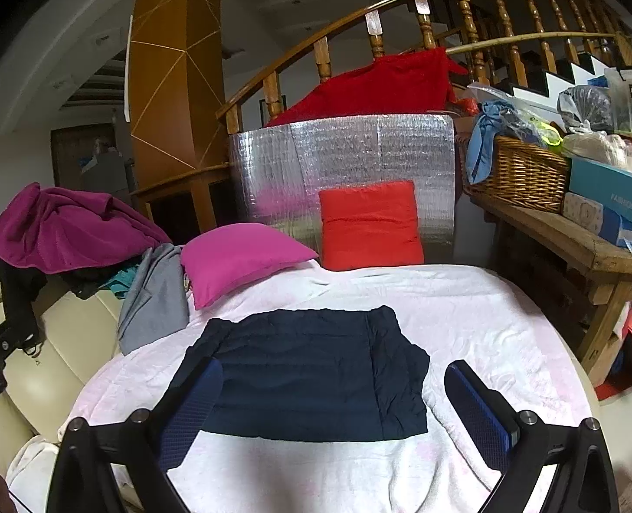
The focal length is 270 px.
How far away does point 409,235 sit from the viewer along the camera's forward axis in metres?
0.945

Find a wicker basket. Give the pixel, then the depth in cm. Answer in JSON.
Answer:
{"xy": [521, 175], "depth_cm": 56.9}

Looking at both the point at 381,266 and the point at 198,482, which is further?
the point at 381,266

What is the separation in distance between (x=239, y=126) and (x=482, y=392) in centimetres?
128.7

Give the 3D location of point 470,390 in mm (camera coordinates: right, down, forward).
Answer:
(55, 47, 74)

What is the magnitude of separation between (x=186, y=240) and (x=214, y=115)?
1.925 feet

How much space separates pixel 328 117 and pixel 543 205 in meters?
0.846

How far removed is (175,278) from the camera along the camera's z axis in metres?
0.789

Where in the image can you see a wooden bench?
(587, 240)

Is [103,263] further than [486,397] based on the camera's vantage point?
Yes

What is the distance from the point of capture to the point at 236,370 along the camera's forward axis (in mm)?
431

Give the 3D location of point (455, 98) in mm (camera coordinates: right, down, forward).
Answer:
(550, -661, 839)

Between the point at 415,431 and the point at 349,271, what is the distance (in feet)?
1.968

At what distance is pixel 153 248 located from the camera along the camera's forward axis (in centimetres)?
83.9

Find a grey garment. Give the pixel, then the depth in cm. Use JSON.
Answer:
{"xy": [157, 296], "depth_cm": 73.6}

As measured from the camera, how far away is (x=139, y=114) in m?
0.867

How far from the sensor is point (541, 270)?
28.30 inches

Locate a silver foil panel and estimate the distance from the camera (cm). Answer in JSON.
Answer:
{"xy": [348, 148], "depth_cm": 102.0}

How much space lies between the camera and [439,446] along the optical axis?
28.6 cm

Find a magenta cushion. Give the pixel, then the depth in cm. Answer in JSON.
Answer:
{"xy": [239, 253], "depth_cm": 74.2}

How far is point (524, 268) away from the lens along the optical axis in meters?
0.860

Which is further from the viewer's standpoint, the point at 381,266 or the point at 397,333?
the point at 381,266

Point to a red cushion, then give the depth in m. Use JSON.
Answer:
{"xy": [370, 222], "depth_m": 0.980}
